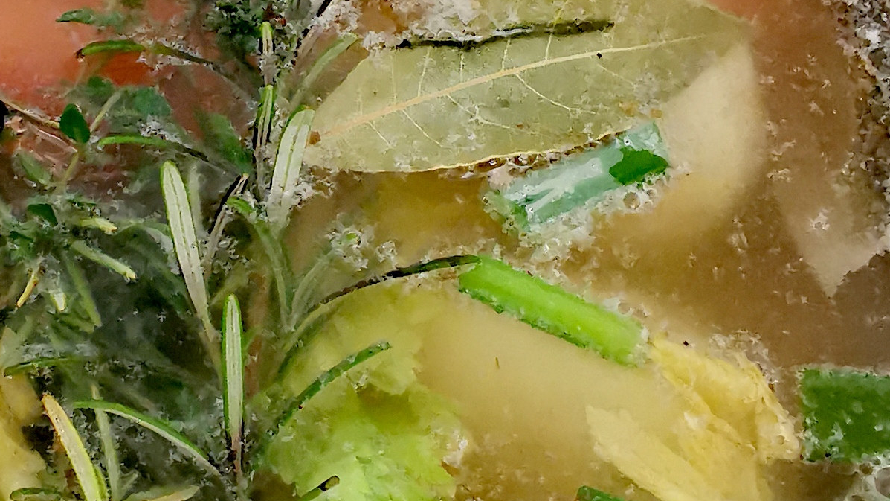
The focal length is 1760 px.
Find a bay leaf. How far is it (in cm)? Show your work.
Pixel: (519, 78)
Edges: (314, 143), (732, 17)
Size in pixels = √((732 − 314)² + (143 − 17)²) = 437 px
True size ≈ 7.5 cm
Depth = focal length × true size / size in pixels = 1760 × 7.5 / 437 = 30.2 cm
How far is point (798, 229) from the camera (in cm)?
30.3
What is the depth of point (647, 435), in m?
0.282
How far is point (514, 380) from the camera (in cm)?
28.6
